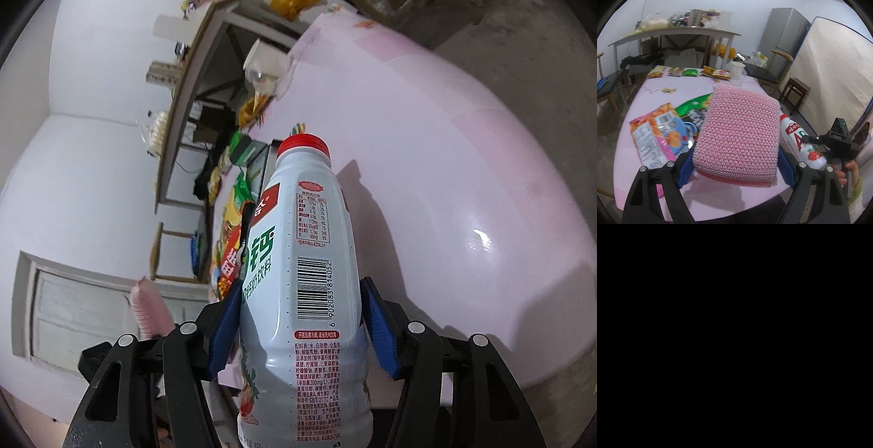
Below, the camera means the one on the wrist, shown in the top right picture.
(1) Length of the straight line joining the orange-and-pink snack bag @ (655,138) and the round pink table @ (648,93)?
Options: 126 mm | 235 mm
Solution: 235 mm
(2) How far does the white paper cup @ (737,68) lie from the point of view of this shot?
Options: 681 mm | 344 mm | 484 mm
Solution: 484 mm
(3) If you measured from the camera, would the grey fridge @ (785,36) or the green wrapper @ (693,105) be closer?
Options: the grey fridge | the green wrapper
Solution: the green wrapper
